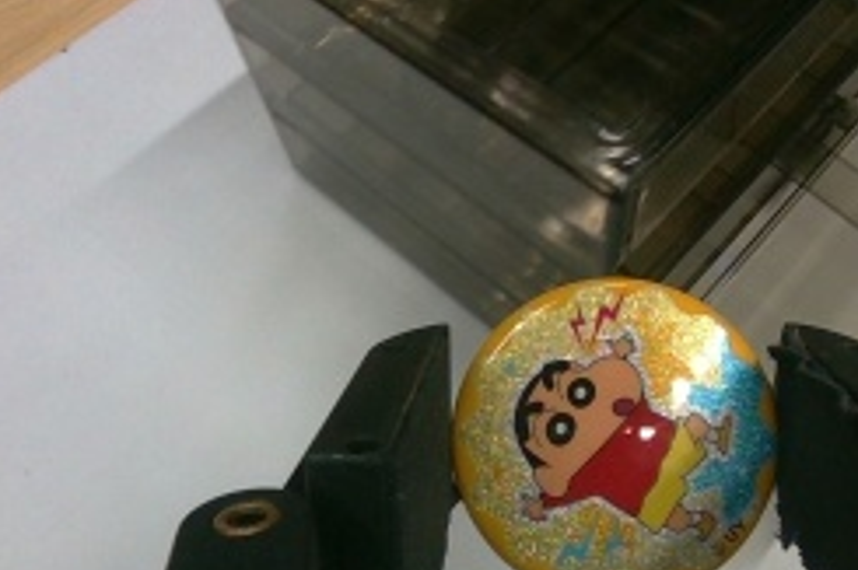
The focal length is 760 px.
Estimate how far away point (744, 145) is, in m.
0.193
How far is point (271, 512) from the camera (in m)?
0.070
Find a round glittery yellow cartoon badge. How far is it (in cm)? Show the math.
Location: (618, 403)
Edge pixels: (457, 440), (772, 440)
Size in the image = 772 - 457 = 315 px
Real size ≈ 3.7 cm
Distance = focal length × real size / size in the image = 760 × 3.7 / 315 = 8.9 cm
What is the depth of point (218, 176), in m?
0.267
